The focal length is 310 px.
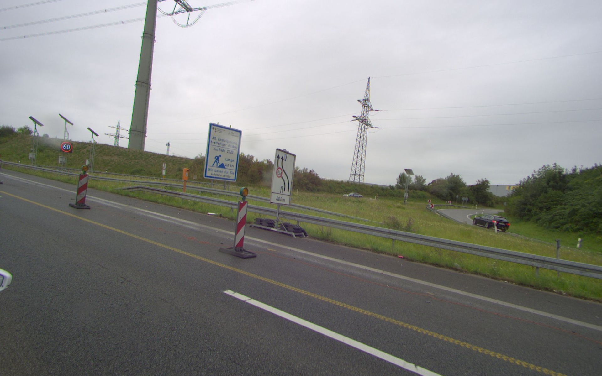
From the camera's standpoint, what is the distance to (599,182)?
34.6m

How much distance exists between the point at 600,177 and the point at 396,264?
134 ft

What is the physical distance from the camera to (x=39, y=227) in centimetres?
691

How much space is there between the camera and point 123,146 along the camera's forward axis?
220 ft

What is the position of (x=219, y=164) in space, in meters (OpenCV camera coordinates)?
(-6.68, -2.49, 24.75)

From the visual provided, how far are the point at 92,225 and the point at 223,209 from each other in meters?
8.28

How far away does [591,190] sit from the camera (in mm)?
32913

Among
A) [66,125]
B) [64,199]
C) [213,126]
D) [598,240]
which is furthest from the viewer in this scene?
[66,125]

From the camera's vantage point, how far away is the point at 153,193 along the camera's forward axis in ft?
62.4

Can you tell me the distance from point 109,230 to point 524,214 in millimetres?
46720

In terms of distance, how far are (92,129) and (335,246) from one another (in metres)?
45.0

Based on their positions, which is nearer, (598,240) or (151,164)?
(598,240)

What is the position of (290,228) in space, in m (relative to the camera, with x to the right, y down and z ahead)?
(-0.45, 1.15, 11.43)

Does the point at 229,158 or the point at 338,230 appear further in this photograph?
the point at 229,158

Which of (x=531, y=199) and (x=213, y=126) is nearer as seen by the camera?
(x=213, y=126)

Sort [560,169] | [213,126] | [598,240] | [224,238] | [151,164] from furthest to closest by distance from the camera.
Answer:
[151,164] → [560,169] → [598,240] → [213,126] → [224,238]

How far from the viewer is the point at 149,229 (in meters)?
8.58

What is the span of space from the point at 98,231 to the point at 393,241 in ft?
28.4

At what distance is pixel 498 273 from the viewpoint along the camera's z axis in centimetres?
855

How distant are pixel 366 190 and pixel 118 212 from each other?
68.4 metres

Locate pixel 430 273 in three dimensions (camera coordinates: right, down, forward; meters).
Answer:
(3.26, 1.88, 7.88)

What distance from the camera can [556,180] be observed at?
38327mm

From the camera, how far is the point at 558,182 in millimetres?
38530
